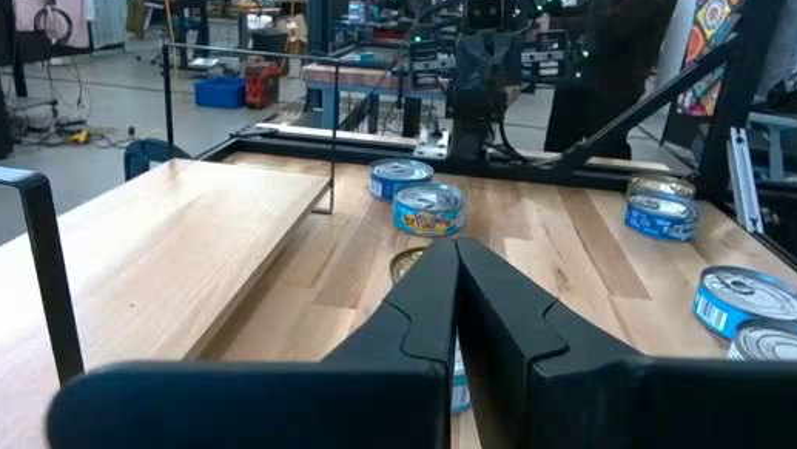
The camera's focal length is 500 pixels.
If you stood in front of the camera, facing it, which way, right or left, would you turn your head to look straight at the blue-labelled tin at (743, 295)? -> left
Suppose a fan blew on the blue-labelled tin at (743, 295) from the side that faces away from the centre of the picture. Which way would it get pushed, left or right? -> left
